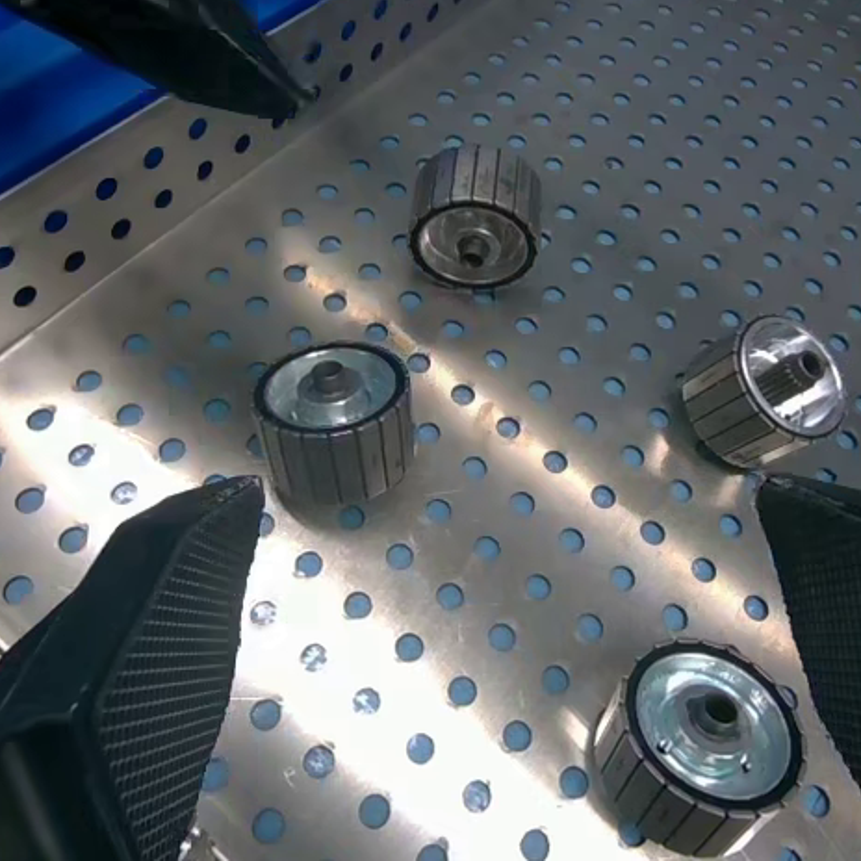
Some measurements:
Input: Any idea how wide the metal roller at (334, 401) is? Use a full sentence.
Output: The breadth of the metal roller at (334, 401) is about 3.7 cm.
